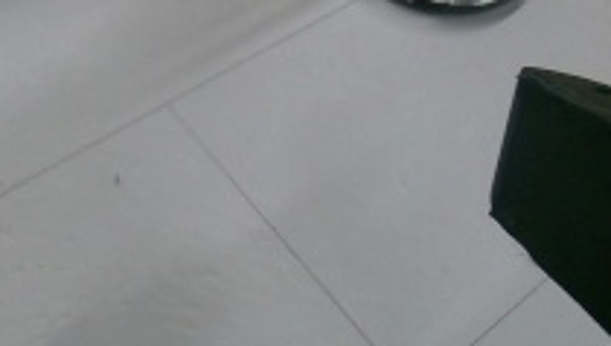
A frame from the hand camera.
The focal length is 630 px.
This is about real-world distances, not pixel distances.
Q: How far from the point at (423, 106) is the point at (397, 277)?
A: 2.1 inches or so.
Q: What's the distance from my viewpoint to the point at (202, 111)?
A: It's roughly 6.6 inches from the lens.
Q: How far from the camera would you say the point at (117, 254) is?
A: Looks like 5.7 inches.
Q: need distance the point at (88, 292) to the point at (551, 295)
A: ~4.3 inches
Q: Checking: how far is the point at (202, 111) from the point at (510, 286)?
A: Best guess: 3.4 inches.
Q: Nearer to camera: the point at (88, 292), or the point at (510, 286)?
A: That's the point at (88, 292).
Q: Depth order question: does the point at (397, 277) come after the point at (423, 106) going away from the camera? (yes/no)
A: No
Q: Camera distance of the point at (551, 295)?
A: 6.4 inches or so.
